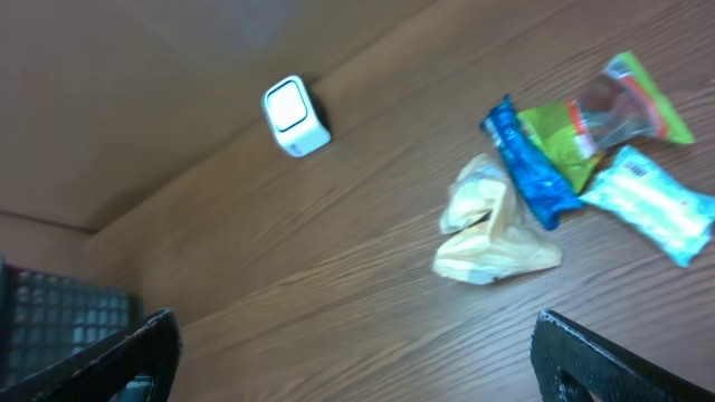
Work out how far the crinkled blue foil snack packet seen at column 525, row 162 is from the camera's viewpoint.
18.3 inches

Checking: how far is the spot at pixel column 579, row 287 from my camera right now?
16.8 inches

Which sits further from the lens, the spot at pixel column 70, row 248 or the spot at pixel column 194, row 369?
the spot at pixel column 70, row 248

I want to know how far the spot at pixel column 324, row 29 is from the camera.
26.1 inches

